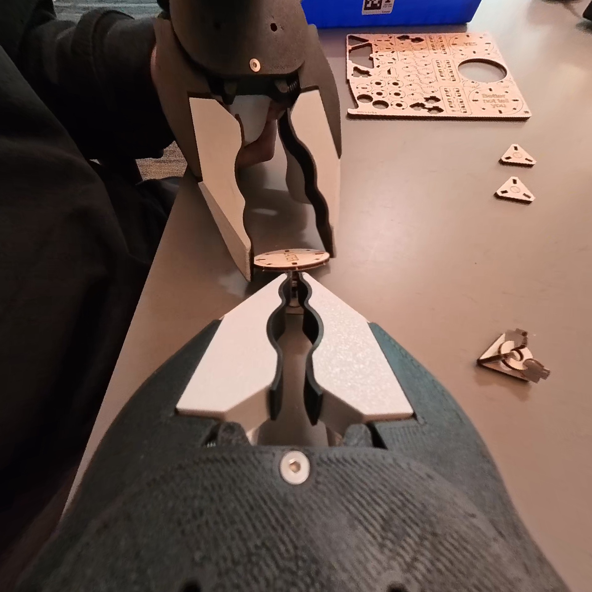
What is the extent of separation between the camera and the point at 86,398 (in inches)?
6.84

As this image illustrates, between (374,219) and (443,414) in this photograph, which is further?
(374,219)

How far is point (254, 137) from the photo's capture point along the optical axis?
0.17 metres

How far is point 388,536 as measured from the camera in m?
0.04

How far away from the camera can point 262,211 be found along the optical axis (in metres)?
0.21

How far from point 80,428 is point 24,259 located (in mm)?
120

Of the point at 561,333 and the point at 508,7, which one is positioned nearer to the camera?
the point at 561,333

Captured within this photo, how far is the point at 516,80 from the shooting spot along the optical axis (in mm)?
285

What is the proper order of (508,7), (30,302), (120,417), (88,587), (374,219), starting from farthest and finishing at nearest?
(508,7) > (374,219) > (30,302) > (120,417) > (88,587)

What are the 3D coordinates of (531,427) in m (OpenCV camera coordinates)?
(0.134, 0.074, 0.141)

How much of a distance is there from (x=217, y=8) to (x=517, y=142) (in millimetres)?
280

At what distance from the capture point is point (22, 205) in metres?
0.16

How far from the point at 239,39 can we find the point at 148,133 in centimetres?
16.7

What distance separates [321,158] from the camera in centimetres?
15.9

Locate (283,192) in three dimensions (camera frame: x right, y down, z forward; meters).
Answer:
(-0.011, -0.094, 0.225)

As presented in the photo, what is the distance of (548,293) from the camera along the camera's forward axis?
0.574 feet

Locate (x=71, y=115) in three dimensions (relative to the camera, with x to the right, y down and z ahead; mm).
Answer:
(-208, -167, 230)

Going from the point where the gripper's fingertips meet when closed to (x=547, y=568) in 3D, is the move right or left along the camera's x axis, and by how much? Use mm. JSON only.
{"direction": "right", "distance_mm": 42}

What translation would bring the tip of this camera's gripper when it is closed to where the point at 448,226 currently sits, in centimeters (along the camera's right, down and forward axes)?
(12.5, -4.3, 5.0)

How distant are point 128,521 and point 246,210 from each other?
0.21 metres

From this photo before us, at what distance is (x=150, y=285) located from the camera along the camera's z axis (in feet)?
0.61

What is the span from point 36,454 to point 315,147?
266mm

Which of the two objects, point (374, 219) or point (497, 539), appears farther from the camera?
point (374, 219)

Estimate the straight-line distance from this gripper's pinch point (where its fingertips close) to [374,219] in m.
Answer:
0.10

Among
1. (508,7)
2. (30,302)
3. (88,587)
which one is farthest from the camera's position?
(508,7)

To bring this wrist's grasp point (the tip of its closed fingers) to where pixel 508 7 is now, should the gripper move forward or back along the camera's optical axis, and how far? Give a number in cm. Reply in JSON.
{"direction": "forward", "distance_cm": 21.0}

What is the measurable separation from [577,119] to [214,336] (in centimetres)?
40.5
